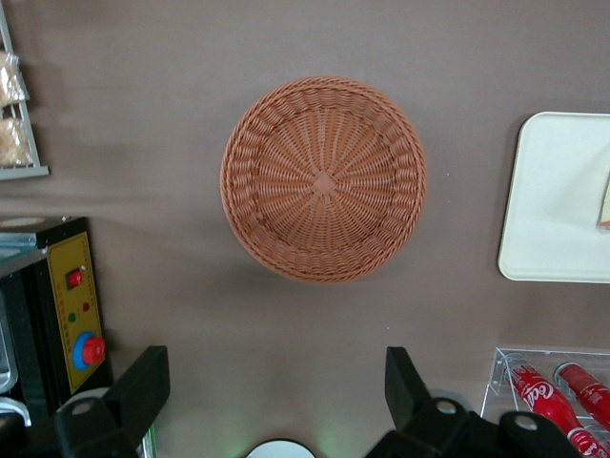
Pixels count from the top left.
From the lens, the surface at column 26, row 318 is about 47.6 cm away.
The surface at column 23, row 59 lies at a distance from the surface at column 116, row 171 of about 19.8 cm.
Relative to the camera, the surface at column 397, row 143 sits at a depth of 53.3 cm.
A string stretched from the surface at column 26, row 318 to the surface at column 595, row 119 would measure 84.6 cm.
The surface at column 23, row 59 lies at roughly 53.8 cm from the camera.
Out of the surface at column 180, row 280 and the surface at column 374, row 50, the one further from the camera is the surface at column 180, row 280.
